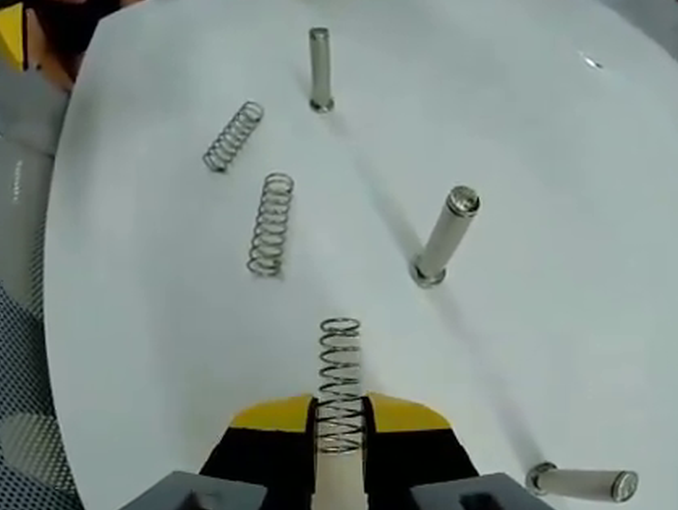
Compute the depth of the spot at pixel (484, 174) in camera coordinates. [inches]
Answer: 7.5
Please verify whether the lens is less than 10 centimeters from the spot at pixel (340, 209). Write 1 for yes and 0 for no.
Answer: 0
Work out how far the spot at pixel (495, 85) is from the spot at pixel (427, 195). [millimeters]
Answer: 149
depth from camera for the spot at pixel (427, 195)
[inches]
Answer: 7.1
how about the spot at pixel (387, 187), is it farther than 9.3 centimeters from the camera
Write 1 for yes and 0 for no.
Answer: 1
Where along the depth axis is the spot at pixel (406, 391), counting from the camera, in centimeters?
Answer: 13.2
